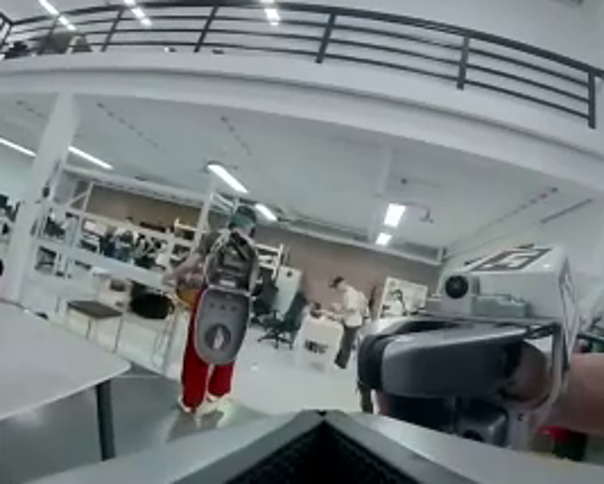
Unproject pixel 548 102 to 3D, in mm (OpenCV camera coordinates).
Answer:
(2220, -1270, 2542)

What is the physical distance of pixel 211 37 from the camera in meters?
3.244

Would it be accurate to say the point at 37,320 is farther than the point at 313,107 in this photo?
No

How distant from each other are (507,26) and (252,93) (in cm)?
267.8

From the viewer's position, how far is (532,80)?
8.533ft

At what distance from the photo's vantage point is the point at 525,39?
8.981 feet

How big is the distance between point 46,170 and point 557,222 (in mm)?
5438

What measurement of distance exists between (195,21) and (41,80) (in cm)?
204.6

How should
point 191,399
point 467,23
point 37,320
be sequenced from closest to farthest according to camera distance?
point 37,320 → point 191,399 → point 467,23

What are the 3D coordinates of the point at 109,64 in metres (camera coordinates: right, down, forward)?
(-2.019, -1.855, 3.089)

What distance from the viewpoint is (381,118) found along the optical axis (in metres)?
2.580

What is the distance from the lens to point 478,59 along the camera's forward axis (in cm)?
271.2

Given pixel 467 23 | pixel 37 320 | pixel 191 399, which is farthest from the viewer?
pixel 467 23

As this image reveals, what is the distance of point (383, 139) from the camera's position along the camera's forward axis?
2694 mm

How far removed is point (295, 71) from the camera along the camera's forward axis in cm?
270.3

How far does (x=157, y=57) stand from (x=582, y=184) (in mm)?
3978

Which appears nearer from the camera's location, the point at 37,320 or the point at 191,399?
the point at 37,320

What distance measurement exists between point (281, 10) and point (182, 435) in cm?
378.4

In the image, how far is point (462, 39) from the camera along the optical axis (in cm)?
275.6

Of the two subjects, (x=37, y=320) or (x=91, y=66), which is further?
(x=91, y=66)

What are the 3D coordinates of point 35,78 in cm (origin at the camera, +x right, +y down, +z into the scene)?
(-335.2, -204.9, 343.3)

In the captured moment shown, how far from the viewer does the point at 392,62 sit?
9.379ft

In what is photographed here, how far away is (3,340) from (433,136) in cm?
276.0
